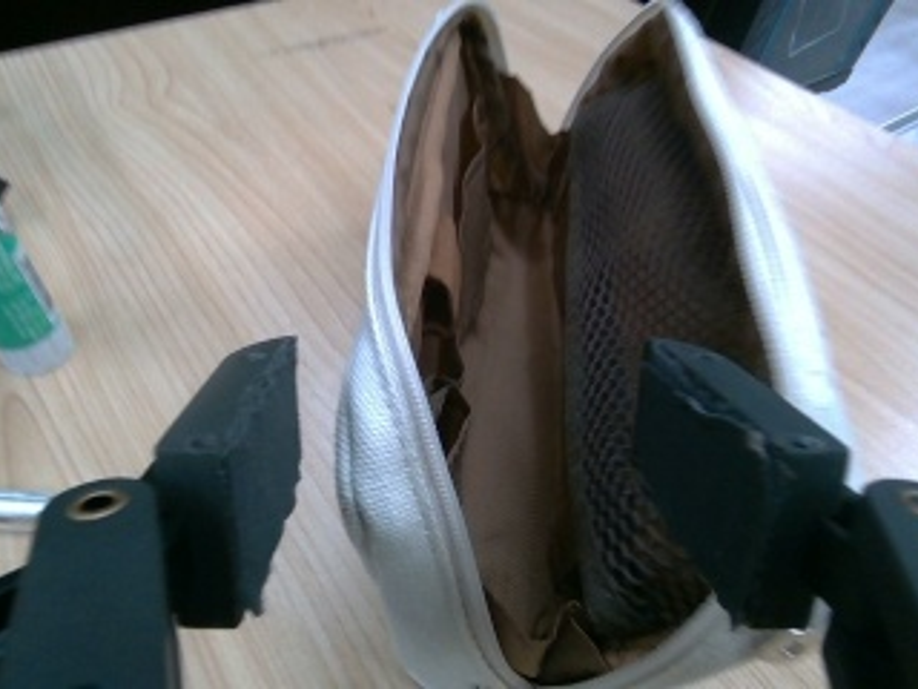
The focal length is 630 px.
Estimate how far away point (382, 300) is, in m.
0.11
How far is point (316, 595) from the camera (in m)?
0.18
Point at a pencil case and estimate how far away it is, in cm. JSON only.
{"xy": [589, 236], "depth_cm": 20.0}
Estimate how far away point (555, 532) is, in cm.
19.4
